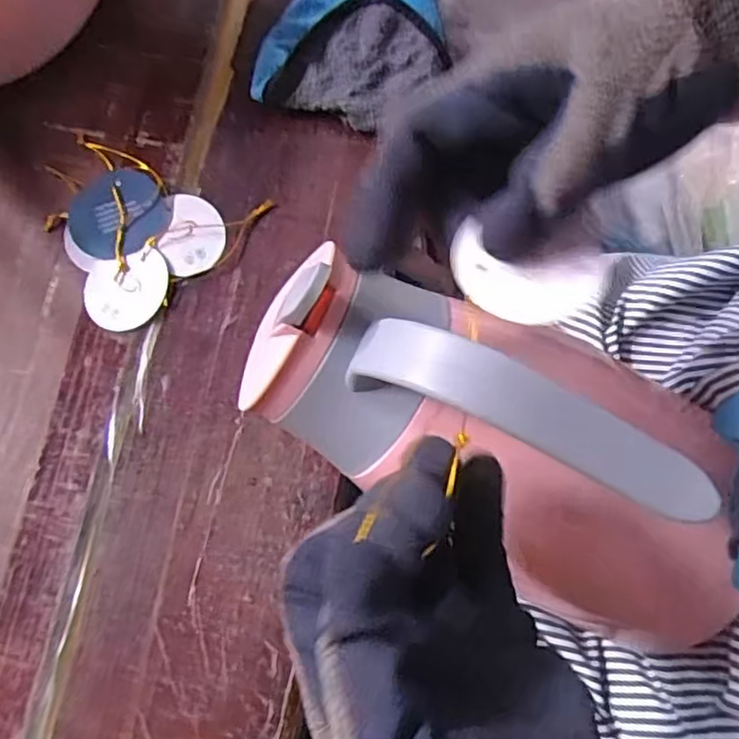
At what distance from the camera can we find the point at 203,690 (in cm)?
33.7

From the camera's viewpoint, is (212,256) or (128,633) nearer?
(128,633)

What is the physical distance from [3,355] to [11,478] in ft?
0.24

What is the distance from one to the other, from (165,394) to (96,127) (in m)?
0.18

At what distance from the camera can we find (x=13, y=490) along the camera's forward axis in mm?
369

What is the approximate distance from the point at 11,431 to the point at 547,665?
12.35 inches

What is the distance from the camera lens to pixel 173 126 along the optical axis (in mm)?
422

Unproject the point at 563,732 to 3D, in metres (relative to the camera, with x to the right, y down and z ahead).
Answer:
(0.057, 0.107, 0.196)

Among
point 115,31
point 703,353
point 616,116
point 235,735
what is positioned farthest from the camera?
point 115,31

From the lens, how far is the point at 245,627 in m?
0.34

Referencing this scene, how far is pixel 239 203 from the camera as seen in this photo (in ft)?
1.34

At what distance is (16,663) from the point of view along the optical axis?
345mm

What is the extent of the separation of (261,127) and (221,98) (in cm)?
3.6

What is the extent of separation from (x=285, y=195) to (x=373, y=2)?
13.2 centimetres

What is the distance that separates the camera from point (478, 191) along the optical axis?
0.26 meters

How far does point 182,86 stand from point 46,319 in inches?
6.78

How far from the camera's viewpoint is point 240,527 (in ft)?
1.18

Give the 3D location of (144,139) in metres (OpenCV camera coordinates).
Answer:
(-0.142, -0.145, 0.418)

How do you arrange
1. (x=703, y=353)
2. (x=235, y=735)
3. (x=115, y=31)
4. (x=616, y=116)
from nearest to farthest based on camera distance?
(x=616, y=116) → (x=235, y=735) → (x=703, y=353) → (x=115, y=31)

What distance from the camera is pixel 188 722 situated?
33.4cm

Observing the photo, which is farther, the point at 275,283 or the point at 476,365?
the point at 275,283

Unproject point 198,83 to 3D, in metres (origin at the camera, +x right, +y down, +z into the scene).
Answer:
(-0.110, -0.185, 0.429)

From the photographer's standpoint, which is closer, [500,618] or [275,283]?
[500,618]
